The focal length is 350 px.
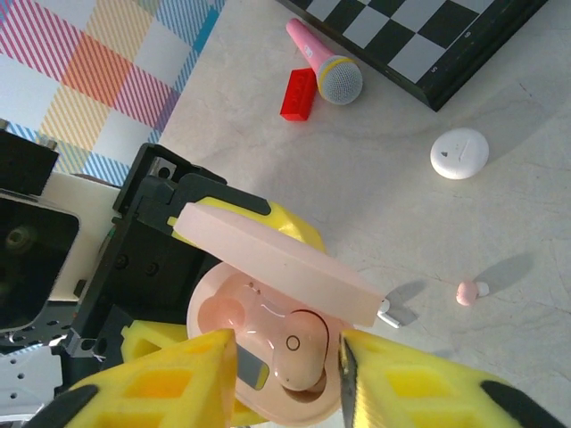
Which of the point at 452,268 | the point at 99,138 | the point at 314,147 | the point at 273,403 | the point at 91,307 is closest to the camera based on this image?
the point at 273,403

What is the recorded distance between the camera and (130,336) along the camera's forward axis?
0.412 feet

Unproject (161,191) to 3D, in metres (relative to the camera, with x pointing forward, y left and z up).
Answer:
(0.139, 0.047, 0.010)

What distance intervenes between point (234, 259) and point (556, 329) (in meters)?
0.304

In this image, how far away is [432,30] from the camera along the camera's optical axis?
0.341m

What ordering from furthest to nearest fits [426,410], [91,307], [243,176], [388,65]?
[243,176] > [388,65] > [91,307] > [426,410]

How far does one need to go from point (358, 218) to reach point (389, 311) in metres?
0.103

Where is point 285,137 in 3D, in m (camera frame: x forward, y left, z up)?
(0.471, -0.006, 0.104)

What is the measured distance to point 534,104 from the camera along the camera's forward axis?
0.312m

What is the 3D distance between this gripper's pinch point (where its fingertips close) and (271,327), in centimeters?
1.4

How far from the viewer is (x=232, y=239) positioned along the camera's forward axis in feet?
0.263

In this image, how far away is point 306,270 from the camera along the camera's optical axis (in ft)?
0.238

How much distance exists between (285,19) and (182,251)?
482 mm

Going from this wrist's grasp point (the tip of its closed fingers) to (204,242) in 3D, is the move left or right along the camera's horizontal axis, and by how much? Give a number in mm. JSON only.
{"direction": "left", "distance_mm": 20}

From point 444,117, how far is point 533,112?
0.244ft

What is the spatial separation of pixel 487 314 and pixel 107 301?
0.970 ft

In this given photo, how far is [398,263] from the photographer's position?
0.349m

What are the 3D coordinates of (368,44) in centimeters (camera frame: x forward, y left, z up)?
(38.0, -9.5, 18.7)

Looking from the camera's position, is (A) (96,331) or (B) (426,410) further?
(A) (96,331)

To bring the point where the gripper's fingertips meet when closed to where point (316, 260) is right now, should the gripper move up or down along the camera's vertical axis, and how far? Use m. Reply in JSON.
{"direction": "up", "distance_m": 0.025}

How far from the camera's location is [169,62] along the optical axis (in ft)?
2.166

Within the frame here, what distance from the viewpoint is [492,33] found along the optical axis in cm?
31.7

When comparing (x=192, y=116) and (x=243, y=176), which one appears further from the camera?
(x=192, y=116)

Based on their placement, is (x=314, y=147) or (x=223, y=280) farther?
(x=314, y=147)

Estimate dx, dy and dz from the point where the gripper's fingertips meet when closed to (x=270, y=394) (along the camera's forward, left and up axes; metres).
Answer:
(0.009, 0.005, -0.017)

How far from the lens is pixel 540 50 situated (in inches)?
12.59

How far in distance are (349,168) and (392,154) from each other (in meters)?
0.050
